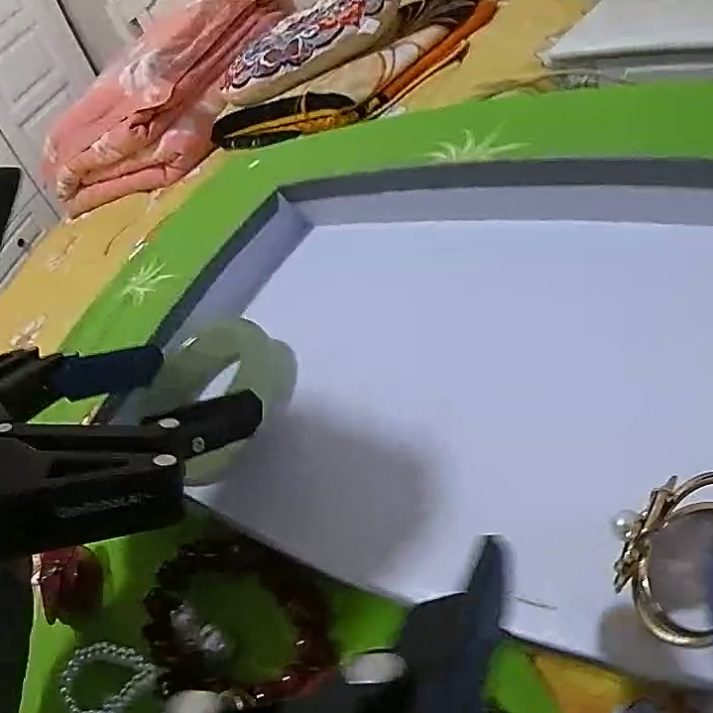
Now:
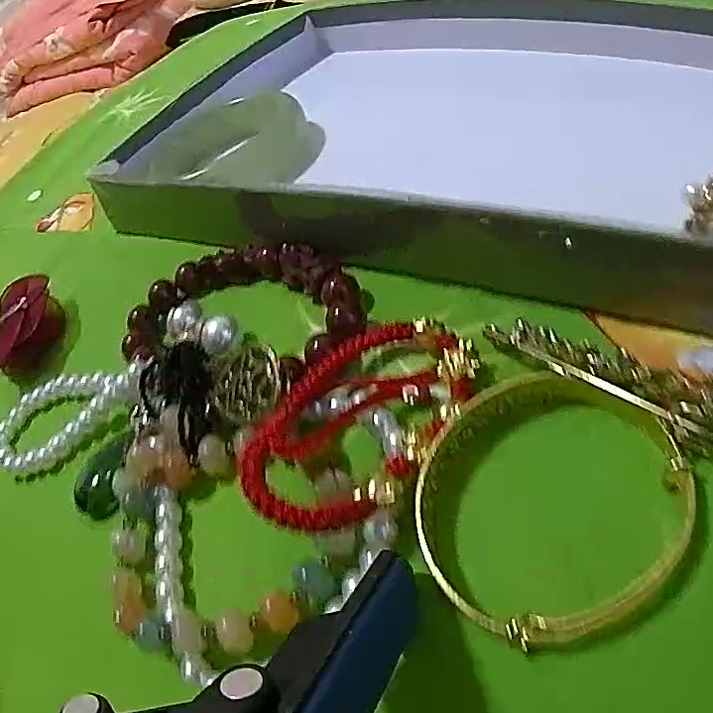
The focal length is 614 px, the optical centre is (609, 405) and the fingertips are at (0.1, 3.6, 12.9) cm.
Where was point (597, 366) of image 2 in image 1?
out of view
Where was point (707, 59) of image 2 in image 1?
[703, 216]
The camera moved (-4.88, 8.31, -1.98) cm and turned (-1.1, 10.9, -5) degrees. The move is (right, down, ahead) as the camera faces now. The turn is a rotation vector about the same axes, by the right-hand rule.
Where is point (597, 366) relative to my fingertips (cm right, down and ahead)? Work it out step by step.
In image 1: out of view, so can't triangulate
Estimated depth: about 14.3 cm
Right of the camera = (x - centre x) * depth / focal length = (597 - 609) * 14.3 / 614 = -0.3 cm
Down from the camera = (y - centre y) * depth / focal length = (366 - 405) * 14.3 / 614 = -0.9 cm
From the fingertips = (right, down, depth) - fingertips = (-0.3, -0.9, 14.3) - (0.1, 3.6, 12.9) = (-0.4, -4.5, 1.4) cm
Between the fingers? no
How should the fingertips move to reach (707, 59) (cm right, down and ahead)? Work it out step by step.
In image 1: (703, 216)
Lens distortion: too large to triangulate
Estimated depth: about 24.5 cm
Right of the camera: about 4.5 cm
Down from the camera: about -15.8 cm
From the fingertips = (right, down, depth) - fingertips = (4.5, -15.8, 24.5) - (0.1, 3.6, 12.9) = (4.4, -19.4, 11.6) cm
Between the fingers? no
